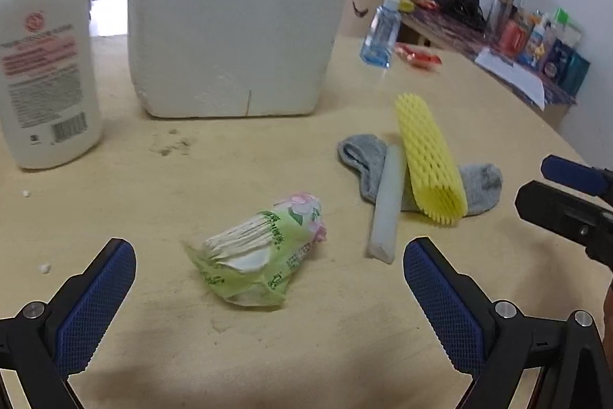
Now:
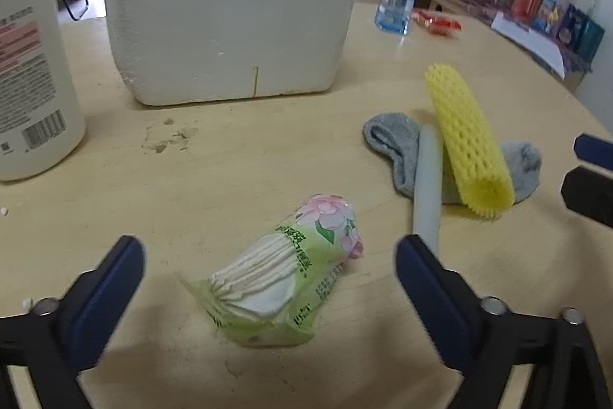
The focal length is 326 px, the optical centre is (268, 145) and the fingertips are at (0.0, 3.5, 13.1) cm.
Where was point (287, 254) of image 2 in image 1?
[265, 229]
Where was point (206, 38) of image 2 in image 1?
[210, 63]
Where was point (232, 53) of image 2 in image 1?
[230, 77]
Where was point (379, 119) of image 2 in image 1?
[352, 138]
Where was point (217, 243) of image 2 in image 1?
[210, 227]
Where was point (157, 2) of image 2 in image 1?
[172, 31]
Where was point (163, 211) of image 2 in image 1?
[166, 201]
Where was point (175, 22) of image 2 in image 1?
[186, 49]
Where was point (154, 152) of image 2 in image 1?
[160, 155]
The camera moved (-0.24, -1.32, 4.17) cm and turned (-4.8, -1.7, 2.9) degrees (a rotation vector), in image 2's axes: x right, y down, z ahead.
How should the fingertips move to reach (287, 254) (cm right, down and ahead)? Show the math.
Match in image 1: (265, 229)
Lens distortion: small
Corrected for the turn = (265, 229) rotated by (4.8, 1.7, -2.9) degrees = (278, 200)
Shift in y = 200 - 254 = -54 px
Pixels from centre = 200 - 145 = 55 px
Depth = (focal length * move down - pixels from centre * move ahead) / shift = (326 * (-1.32) - 55 * 4.17) / (-54) = (-430.32 - 229.35) / (-54) = -659.67 / (-54) = 12.2 cm
Right of the camera = (x - centre x) * depth / focal length = (287 - 268) * 12.2 / 326 = 0.7 cm
Down from the camera = (y - centre y) * depth / focal length = (254 - 145) * 12.2 / 326 = 4.1 cm
From the fingertips = (right, down, depth) - fingertips = (0.7, 4.1, 12.2) - (0.0, 3.5, 13.1) = (0.7, 0.6, -0.9) cm
Between the fingers? yes
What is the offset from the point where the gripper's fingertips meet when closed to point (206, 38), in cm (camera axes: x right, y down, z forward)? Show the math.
Match in image 1: (210, 63)
Lens distortion: small
Corrected for the turn = (210, 63) rotated by (4.8, 1.7, -2.9) degrees = (214, 37)
Shift in x = 214 - 206 = 8 px, too small to triangulate
Estimated depth ~ 20.2 cm
Right of the camera ~ -4.1 cm
Down from the camera ~ -7.0 cm
From the fingertips = (right, down, depth) - fingertips = (-4.1, -7.0, 20.2) - (0.0, 3.5, 13.1) = (-4.1, -10.5, 7.1) cm
Between the fingers? no
